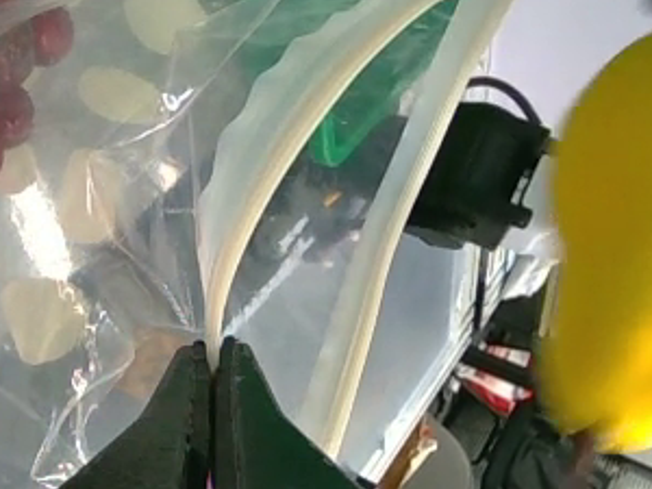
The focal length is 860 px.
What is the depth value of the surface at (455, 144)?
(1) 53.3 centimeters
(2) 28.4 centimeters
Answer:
1
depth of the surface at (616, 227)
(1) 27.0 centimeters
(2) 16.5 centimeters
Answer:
2
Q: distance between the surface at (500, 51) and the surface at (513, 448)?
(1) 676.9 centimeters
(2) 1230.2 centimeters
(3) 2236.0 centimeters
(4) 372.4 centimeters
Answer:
4
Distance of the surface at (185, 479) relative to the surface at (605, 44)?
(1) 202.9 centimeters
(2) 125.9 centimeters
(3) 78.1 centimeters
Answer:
3
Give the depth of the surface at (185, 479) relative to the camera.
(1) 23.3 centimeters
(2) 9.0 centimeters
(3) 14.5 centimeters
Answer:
2
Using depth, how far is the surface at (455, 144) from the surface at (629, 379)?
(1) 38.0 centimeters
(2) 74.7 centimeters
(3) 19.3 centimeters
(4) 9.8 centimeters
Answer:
1
